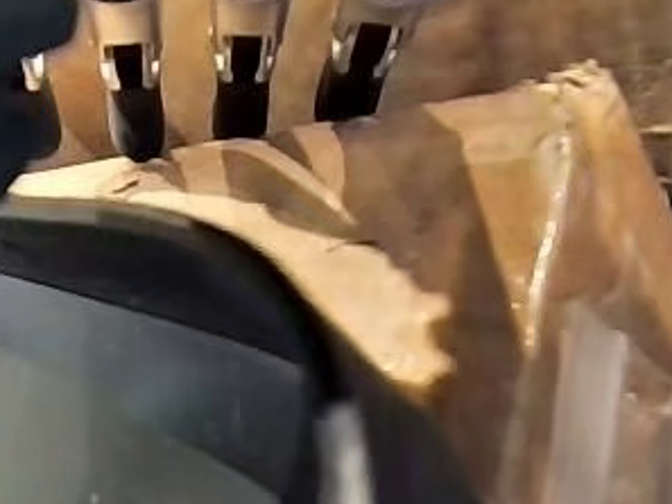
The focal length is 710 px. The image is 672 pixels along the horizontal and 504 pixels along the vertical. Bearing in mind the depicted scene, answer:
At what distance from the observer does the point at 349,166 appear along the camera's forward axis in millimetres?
128

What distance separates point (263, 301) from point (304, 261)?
39 millimetres

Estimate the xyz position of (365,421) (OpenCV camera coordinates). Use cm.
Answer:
(0.2, 1.4, 6.2)

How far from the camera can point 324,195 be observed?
0.125 meters

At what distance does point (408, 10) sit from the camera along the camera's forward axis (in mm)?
128

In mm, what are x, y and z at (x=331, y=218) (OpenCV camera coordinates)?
(-1, -6, 123)

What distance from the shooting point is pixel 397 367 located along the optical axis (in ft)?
0.359

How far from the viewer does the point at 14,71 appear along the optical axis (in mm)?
58

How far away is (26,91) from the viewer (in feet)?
0.206

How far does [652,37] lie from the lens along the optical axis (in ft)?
0.552

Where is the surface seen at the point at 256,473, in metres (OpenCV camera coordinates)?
(-0.011, 0.030, 0.097)

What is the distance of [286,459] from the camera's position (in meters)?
0.094

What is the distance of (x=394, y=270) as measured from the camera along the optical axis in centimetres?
11.9
